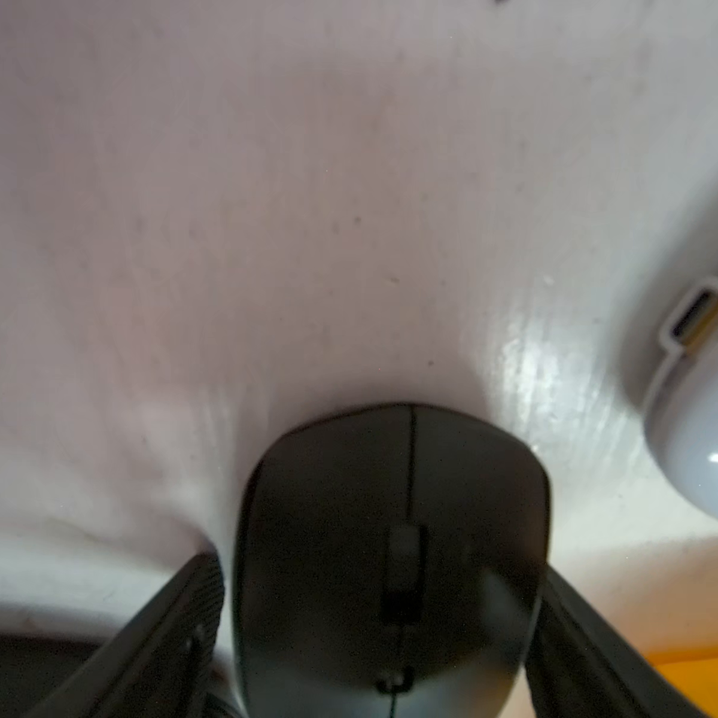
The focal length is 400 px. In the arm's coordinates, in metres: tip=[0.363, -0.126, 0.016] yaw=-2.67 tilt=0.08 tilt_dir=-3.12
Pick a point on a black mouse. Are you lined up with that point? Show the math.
Black mouse: pixel (392, 492)
Spot straight below the gripper: (362, 580)
Error right in the image ≈ 0.004 m
Error up in the image ≈ 0.036 m
Image right, in the arm's axes = (cos(yaw), sin(yaw)) = (cos(-2.67), sin(-2.67)) = (-0.891, -0.454)
Image up, in the arm's axes = (-sin(yaw), cos(yaw)) = (0.454, -0.891)
Move = error right × image right + error up × image up = 0.004 × (-0.891, -0.454) + 0.036 × (0.454, -0.891) = (0.013, -0.034) m
Goal = tip + move = (0.363, -0.126) + (0.013, -0.034) = (0.376, -0.160) m
Length of the move = √(0.013² + (-0.034)²) = 0.036 m
Lined up (within 0.02 m)? 0.036 ≥ 0.02, so no
